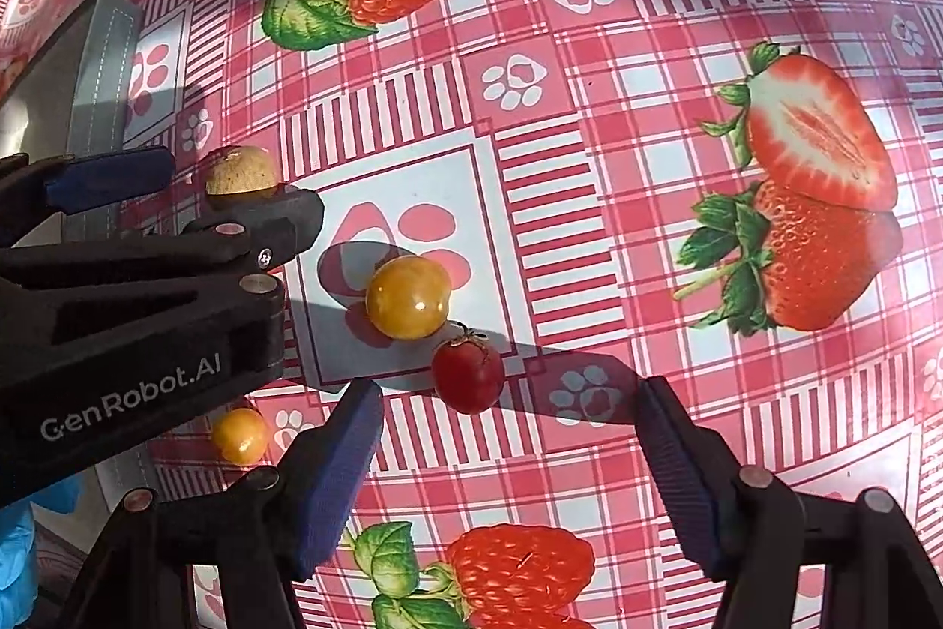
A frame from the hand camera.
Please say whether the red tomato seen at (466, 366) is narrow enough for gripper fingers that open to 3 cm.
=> Yes
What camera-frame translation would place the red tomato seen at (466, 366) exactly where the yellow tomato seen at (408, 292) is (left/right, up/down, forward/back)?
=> 1.5 cm left / 1.9 cm up / 0.2 cm forward
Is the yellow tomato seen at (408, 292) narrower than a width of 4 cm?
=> Yes
